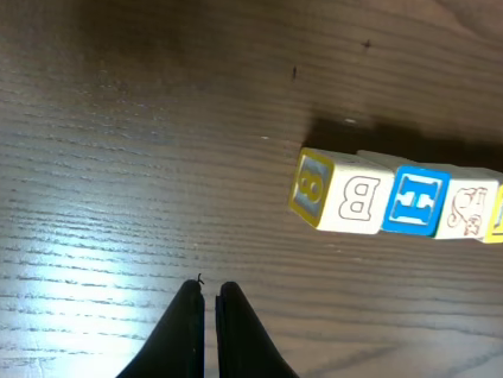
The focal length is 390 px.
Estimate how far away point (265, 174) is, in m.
0.181
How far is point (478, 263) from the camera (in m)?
0.235
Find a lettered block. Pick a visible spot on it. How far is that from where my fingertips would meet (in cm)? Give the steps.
Where the fingertips would meet: pixel (206, 301), depth ≈ 9.5 cm
Lettered block: pixel (343, 186), depth ≈ 15.7 cm
Forward = object depth − fingertip depth = 15.7 − 9.5 = 6.2 cm
Right of the fingertips ≈ 5.5 cm
Down from the fingertips ≈ -2.5 cm
Distance = √(forward² + right² + down²) = √(6.2² + 5.5² + (-2.5)²) = 8.7 cm
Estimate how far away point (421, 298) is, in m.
0.229
